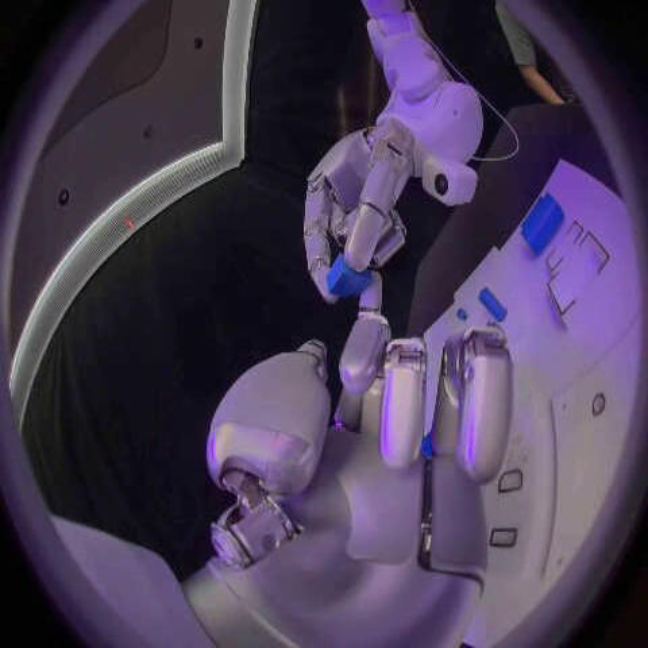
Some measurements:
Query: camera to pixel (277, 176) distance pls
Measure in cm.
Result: 123.8
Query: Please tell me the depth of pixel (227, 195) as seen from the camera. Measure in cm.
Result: 109.6
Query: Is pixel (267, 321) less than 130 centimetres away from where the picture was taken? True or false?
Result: True.
